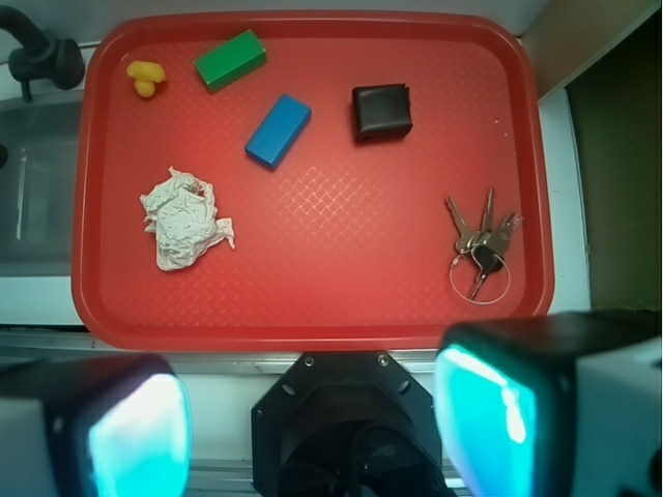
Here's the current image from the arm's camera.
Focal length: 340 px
- Find a blue block. Give the pixel, then the depth in inches. Answer in JSON.
- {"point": [277, 128], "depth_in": 11.4}
- Locate a green block and estimate the distance from the camera (inches). Answer in JSON.
- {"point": [230, 58], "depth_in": 11.5}
